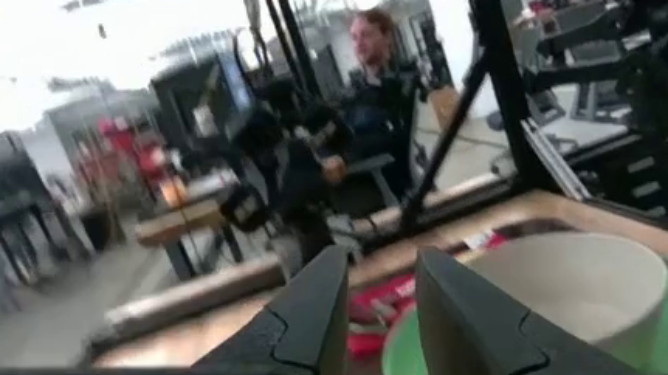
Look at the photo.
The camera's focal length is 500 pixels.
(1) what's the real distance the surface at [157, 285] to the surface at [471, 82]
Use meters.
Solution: 3.48
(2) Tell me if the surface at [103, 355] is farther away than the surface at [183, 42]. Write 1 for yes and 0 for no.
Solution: 0
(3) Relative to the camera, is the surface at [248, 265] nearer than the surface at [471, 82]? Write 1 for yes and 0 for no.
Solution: 0
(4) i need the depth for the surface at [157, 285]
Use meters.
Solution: 3.75
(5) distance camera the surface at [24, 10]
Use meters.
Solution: 4.12
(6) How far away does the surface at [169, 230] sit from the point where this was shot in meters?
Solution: 1.78
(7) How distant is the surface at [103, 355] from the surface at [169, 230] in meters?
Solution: 1.06
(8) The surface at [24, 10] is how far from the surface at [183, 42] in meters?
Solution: 1.30
